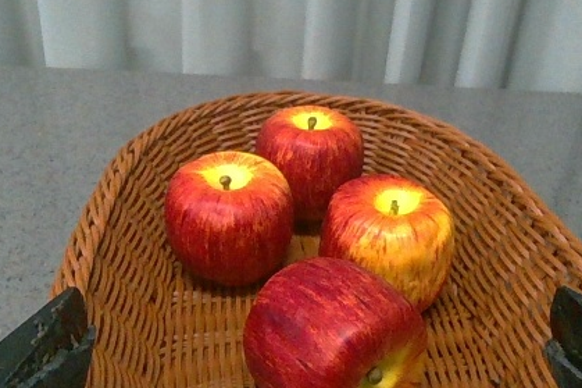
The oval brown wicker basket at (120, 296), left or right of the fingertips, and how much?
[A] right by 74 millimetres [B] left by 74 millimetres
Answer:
B
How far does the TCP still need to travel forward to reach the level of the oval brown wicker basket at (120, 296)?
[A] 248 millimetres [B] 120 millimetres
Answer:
B
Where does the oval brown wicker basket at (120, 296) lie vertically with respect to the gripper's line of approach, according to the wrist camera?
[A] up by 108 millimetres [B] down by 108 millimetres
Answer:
B
